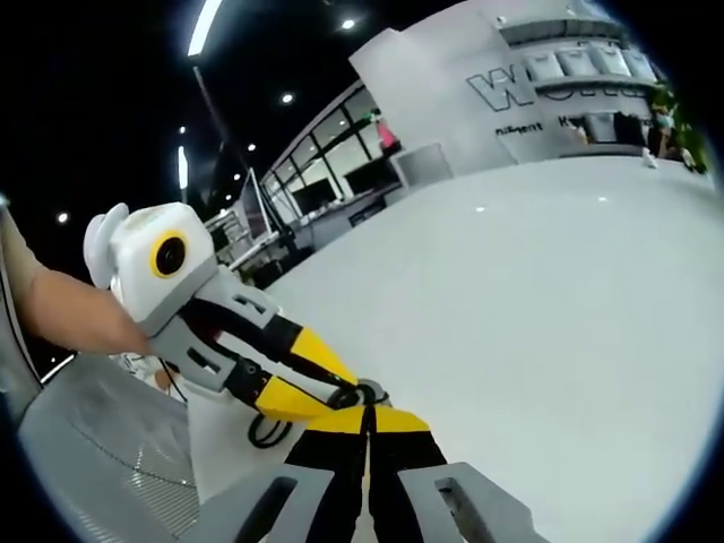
what is distance of the spot at pixel 457,395 to the camera
a: 127 millimeters b: 63 millimeters
=> a
what is distance of the spot at pixel 227,430 to the camera
a: 173 millimeters b: 83 millimeters
=> a
what is distance of the spot at pixel 166,324 to the camera
a: 109 millimeters b: 224 millimeters
=> a
what is distance of the spot at pixel 292,344 to the camera
a: 141 millimeters b: 739 millimeters c: 244 millimeters d: 425 millimeters
=> a
what is distance of the spot at pixel 560,308 to the camera
a: 68 millimeters b: 137 millimeters c: 33 millimeters d: 276 millimeters
=> b
what is distance of the spot at pixel 184,363 to the camera
a: 55 millimeters b: 388 millimeters c: 202 millimeters d: 105 millimeters
=> d
how far apart the spot at pixel 560,308 and the spot at pixel 166,324
a: 272 millimeters b: 508 millimeters
=> a
